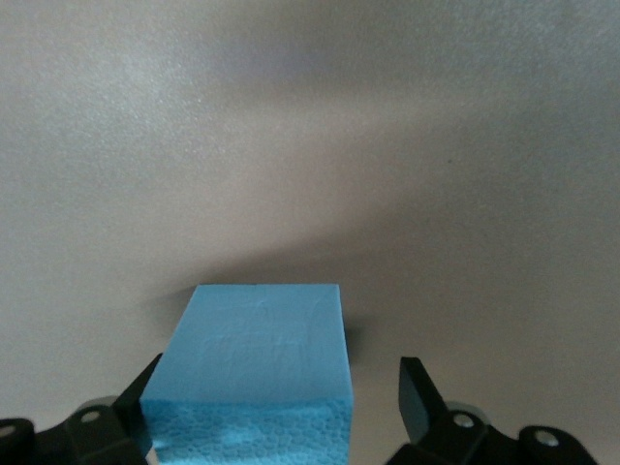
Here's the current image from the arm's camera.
distance camera to the blue block located at (257, 373): 110 millimetres.
camera range to pixel (177, 449): 109 millimetres.
more remote of pixel (516, 219) and pixel (430, 360): Pixel (430, 360).
pixel (576, 42) z distance from camera: 119 millimetres.
pixel (306, 346) camera range: 119 millimetres.
distance camera to pixel (181, 195): 138 millimetres.
pixel (515, 20) observed depth: 117 millimetres.
straight-line distance the blue block located at (257, 373) to pixel (430, 360): 93 millimetres.
